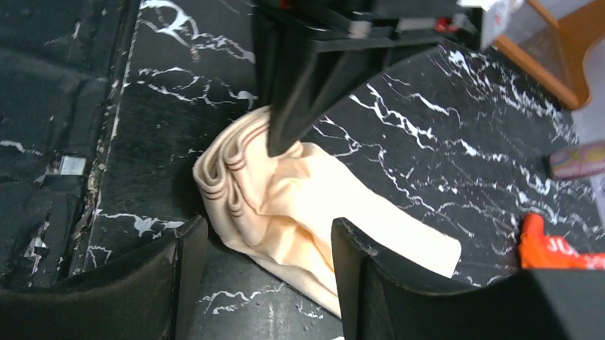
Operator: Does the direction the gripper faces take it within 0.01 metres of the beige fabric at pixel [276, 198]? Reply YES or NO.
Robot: NO.
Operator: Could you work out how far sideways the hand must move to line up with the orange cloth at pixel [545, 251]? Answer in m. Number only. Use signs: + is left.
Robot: -0.304
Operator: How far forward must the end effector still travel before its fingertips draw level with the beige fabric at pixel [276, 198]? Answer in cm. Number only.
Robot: 3.0
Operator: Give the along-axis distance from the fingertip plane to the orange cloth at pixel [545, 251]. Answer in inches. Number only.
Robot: 3.6
